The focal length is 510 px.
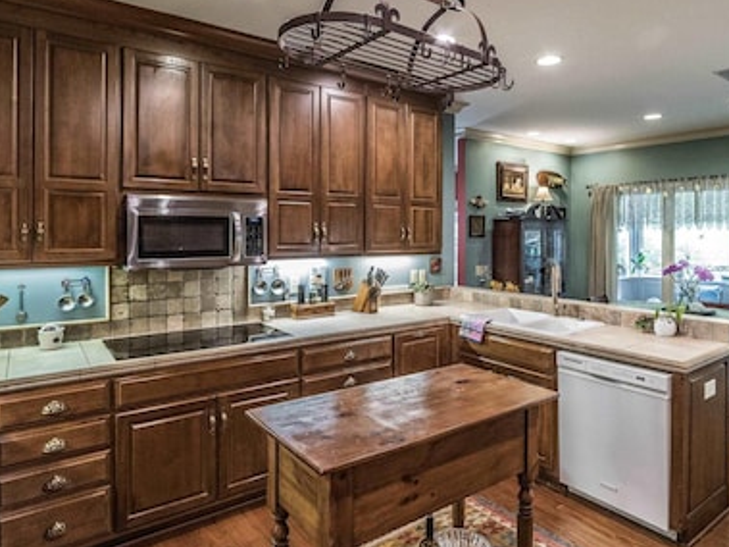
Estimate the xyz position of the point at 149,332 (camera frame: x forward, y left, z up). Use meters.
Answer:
(3.25, 1.32, -0.35)

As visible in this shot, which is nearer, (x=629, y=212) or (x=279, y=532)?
(x=279, y=532)

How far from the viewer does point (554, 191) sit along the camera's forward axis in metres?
7.18

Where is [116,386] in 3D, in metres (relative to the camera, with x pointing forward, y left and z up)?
(2.59, 1.20, -0.53)

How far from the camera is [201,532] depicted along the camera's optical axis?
114 inches

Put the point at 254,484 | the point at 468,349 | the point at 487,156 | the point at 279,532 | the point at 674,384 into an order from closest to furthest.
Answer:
the point at 279,532 < the point at 674,384 < the point at 254,484 < the point at 468,349 < the point at 487,156

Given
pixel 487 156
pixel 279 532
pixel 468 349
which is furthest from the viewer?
pixel 487 156

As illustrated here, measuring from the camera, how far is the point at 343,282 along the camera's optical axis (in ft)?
13.3

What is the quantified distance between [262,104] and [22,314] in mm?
1818

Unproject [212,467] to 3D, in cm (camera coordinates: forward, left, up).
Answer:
(289, 81, -103)

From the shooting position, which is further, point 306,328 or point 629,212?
point 629,212

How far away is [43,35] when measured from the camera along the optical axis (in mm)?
2568

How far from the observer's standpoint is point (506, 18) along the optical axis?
8.96 feet

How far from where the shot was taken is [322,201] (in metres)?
3.58

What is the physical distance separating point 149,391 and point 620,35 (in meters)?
3.34

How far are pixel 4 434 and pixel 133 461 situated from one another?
0.57 metres

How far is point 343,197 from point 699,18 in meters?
2.42

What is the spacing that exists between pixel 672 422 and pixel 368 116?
8.87 ft

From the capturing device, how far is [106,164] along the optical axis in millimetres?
2799

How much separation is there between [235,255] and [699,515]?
2.95 meters

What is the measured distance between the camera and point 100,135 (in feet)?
9.08

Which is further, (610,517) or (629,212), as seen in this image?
(629,212)

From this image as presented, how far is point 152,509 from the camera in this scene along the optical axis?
275cm
